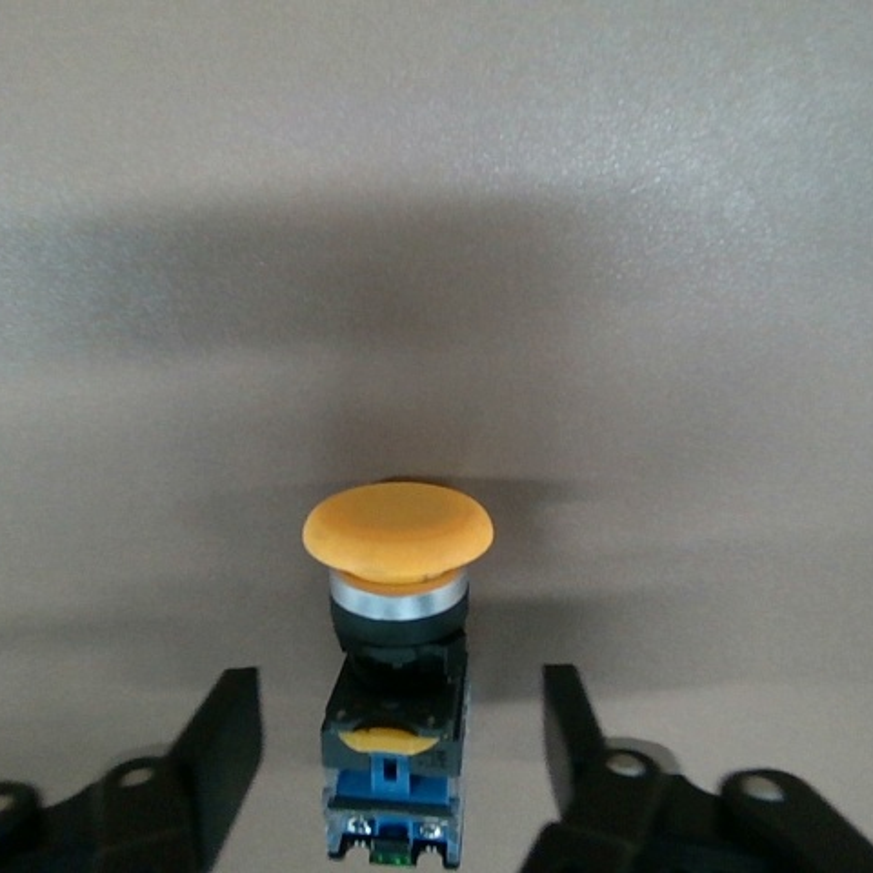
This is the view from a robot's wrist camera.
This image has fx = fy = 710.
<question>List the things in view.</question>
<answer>push button switch, two black gripper fingers, grey surface</answer>
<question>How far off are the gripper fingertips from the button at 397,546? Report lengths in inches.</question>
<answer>Close to 1.8 in.</answer>
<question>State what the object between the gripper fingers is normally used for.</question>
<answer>It is pressed by hand to switch an electrical circuit or control a machine.</answer>
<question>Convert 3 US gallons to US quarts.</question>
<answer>12 quarts</answer>
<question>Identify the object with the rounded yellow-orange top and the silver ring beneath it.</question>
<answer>It is a mushroom-head push button switch.</answer>
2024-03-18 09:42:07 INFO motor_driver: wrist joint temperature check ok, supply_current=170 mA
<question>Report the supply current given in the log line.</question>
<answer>170 mA</answer>
